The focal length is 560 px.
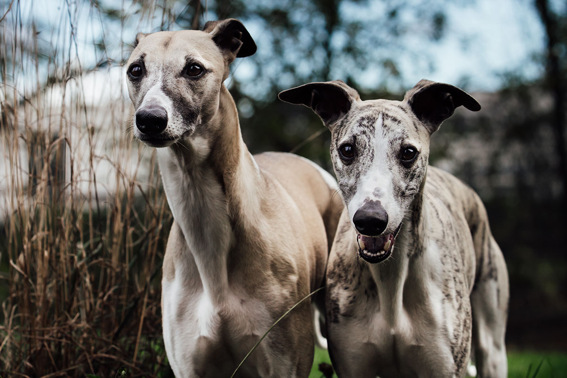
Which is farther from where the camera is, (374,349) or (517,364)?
(517,364)

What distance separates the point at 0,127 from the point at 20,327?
1229 mm

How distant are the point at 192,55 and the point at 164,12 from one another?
128 centimetres

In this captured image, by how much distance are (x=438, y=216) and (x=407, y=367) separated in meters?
0.84

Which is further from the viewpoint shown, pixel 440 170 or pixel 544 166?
pixel 544 166

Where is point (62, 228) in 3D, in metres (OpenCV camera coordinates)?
(-1.35, 0.24, 3.40)

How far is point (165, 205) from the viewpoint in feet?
11.8

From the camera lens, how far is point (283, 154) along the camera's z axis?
4047 mm

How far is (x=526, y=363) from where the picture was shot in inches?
225

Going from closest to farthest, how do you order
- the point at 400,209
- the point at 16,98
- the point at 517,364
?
the point at 400,209, the point at 16,98, the point at 517,364

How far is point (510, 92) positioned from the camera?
35.5ft

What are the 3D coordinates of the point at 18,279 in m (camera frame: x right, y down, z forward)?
(-1.64, 0.56, 3.46)

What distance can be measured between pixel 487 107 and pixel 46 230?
9.83 m

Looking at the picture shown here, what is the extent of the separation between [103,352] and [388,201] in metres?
2.07

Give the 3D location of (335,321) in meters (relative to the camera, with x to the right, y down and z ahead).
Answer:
(0.25, 0.65, 2.73)

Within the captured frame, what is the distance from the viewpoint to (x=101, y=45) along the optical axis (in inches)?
138

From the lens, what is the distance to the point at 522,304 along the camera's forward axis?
10.6m

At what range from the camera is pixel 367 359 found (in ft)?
8.66

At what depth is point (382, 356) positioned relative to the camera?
2648 millimetres

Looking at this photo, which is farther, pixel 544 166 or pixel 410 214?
pixel 544 166

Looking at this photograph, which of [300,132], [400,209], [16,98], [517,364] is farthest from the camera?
[300,132]

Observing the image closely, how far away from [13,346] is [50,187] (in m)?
0.99

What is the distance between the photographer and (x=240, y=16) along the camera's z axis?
914cm
